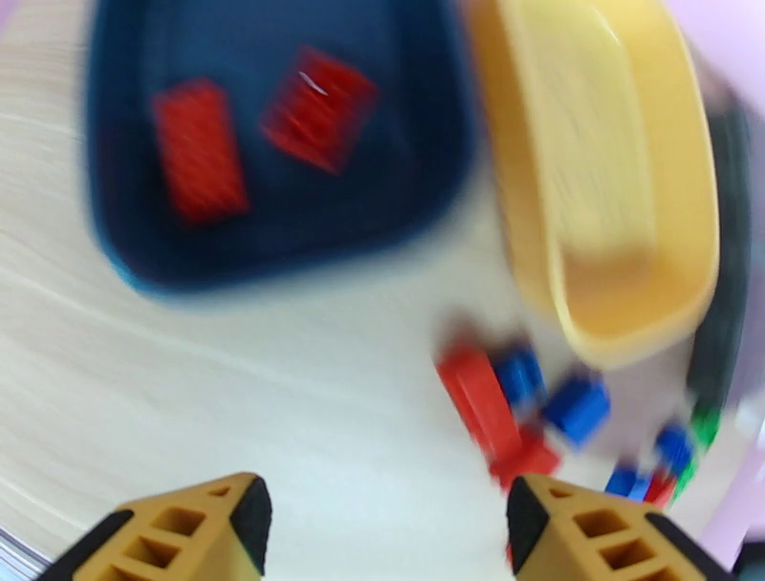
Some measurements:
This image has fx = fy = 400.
With pixel x growing to the right, is the red lego at (466, 372)'s x-coordinate smaller or larger than the gripper's in the camera image?
Answer: Larger
If a grasp were aimed at the exact centre of this view, on which side of the small red studded plastic brick at (197, 141) would the gripper close, right or left?
Answer: Right
If a marble started at the yellow rounded plastic tray at (599, 132) and rolled straight toward the right edge of the photo, would it cross the photo's centre line?
Answer: No
Were the red lego at (466, 372) dragged directly away from the gripper, would it drift right or left in this view?
Answer: Right
Imagine arms parked at each side of the frame. Which arm, right or left, would need to stretch more to reach the yellow rounded plastic tray at (599, 132)?
Answer: Left
